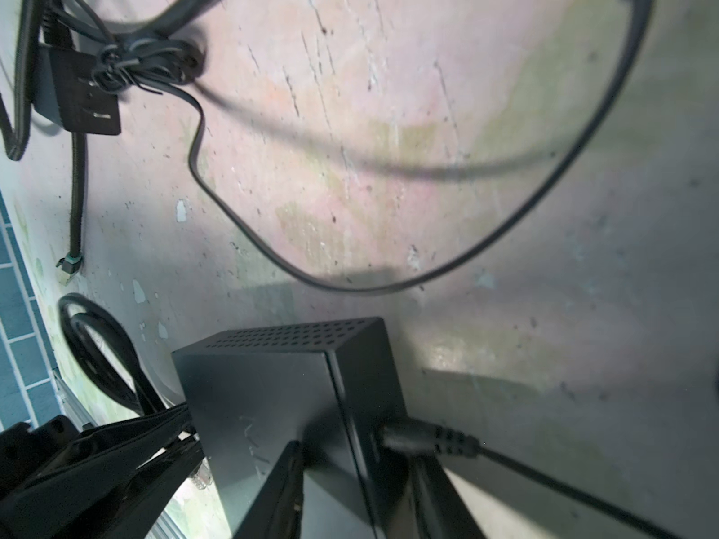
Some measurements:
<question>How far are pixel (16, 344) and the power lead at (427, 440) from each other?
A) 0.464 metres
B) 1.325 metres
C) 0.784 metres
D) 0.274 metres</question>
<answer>C</answer>
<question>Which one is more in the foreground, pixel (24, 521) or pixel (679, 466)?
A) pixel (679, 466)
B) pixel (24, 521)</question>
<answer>A</answer>
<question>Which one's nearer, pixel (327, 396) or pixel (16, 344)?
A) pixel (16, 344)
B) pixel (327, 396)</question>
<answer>B</answer>
